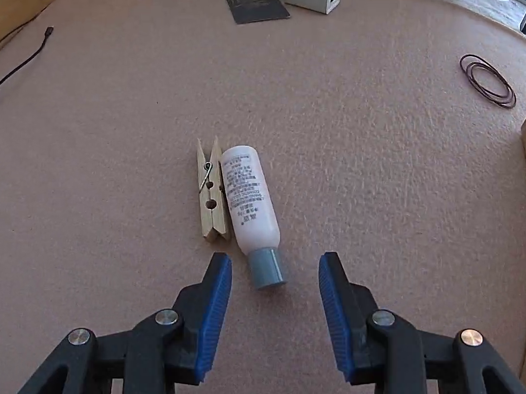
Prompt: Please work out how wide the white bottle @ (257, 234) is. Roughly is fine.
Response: Around 2 centimeters, I'd say.

